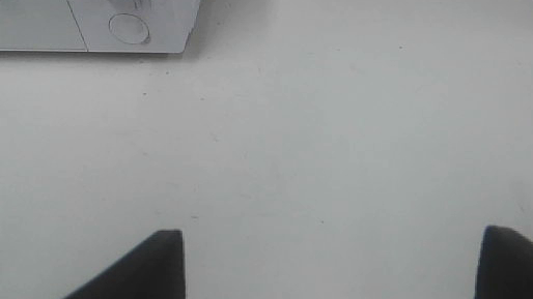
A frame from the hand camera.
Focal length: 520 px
For alignment with the round button @ <128, 27>, is a rightward move of the end effector required? True or false?
Answer: false
Camera distance of the round button @ <128, 27> (m)? No need to be exact.
Answer: about 0.49 m
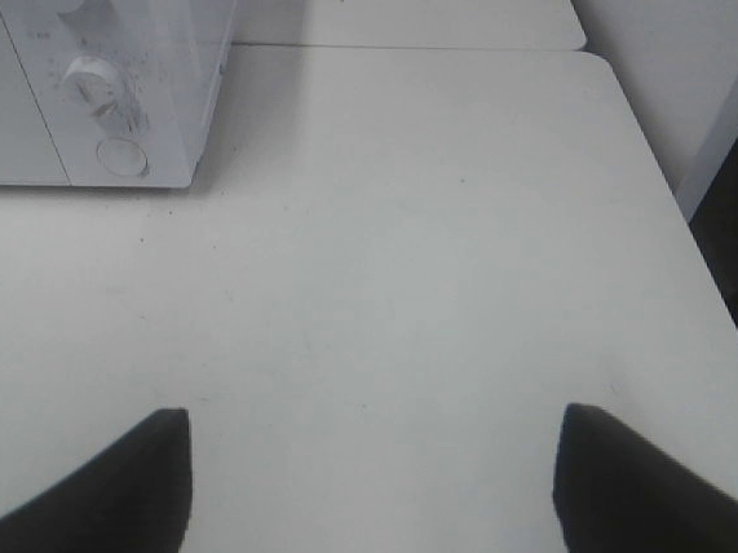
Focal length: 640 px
For alignment with the round button @ <120, 155>, is a rightward move of the end effector required? True or false?
Answer: false
Camera distance of the round button @ <120, 155> (m)? No need to be exact.
Answer: about 0.48 m
